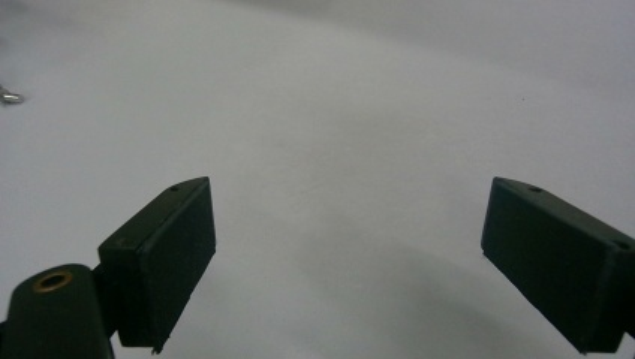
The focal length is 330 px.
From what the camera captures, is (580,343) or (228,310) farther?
(228,310)

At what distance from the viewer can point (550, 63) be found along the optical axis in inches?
6.94

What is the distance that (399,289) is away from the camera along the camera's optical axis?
0.413 ft

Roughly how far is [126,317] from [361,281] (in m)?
0.086

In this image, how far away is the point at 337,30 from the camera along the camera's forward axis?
207 millimetres

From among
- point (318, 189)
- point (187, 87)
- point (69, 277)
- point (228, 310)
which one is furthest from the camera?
point (187, 87)

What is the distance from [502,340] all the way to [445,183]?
0.212ft

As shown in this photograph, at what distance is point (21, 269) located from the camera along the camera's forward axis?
14.4cm

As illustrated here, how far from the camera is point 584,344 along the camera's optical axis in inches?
2.66

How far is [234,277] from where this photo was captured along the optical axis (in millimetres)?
134

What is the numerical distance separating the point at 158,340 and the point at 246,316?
6.2cm

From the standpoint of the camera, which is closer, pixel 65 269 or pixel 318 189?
pixel 65 269

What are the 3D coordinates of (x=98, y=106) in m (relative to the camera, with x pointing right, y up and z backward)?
(-0.130, 0.043, -0.192)

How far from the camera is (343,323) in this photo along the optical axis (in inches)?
4.79

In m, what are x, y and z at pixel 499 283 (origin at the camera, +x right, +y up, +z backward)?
(0.070, -0.040, -0.124)

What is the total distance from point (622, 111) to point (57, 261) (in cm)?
27.2

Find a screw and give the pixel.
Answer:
[11, 97]

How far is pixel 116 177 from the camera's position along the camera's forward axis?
165mm
